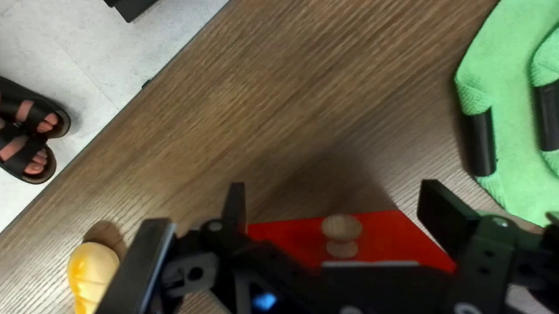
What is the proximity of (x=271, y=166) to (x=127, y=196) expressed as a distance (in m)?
0.101

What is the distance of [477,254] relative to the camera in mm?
91

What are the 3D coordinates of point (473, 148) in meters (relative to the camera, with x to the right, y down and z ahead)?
(0.131, -0.007, 0.219)

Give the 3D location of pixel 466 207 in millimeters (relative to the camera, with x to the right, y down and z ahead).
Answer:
(74, 20, 129)

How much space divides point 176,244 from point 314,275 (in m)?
0.053

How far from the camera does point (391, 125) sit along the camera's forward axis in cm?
21.8

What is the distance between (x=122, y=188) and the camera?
219mm

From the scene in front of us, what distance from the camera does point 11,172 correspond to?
0.885 m

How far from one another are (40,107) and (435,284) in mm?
1087

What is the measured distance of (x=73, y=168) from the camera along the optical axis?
21.2cm

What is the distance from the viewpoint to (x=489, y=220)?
118mm

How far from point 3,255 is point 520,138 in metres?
0.378

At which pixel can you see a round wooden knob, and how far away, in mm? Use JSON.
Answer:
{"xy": [342, 228], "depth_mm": 206}

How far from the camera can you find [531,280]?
115mm

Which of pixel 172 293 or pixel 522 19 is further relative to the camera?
pixel 522 19

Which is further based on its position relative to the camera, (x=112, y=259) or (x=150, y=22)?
(x=150, y=22)

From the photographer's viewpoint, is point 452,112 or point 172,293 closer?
point 172,293

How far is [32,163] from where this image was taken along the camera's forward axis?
88.7 centimetres
